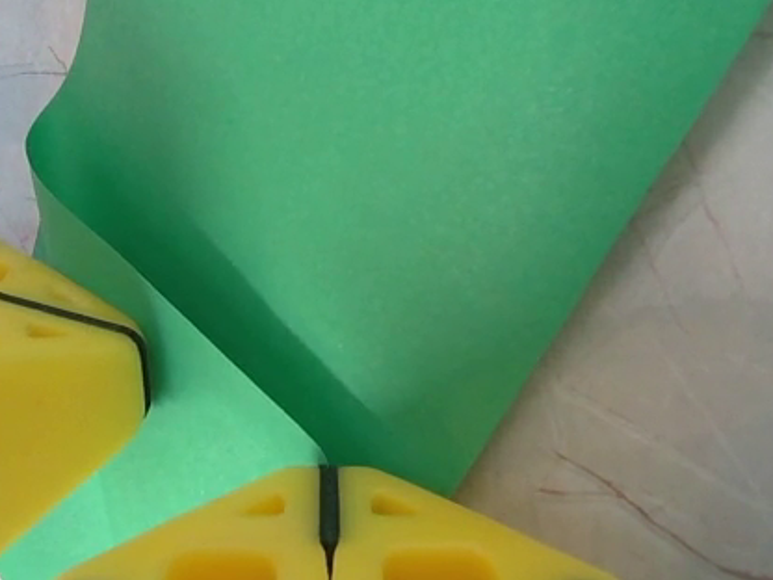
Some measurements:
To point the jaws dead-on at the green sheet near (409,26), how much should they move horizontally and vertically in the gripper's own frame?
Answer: Shift 0.9 centimetres to the right and 5.7 centimetres up.
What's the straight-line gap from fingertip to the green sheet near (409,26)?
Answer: 6.0 centimetres from the fingertips.
